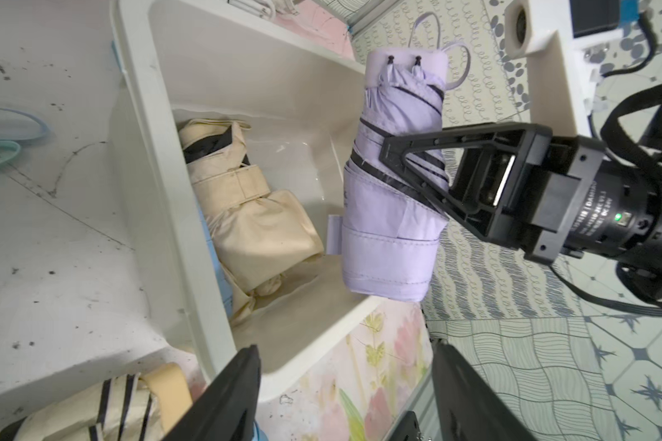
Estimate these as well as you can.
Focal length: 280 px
gripper advance to level with the white storage box @ (209, 61): 16.4 cm.
sideways move to the white storage box @ (209, 61): Left: 10.0 cm.
vertical error from the tool axis to the white storage box @ (209, 61), wrist view: Up: 8.2 cm.
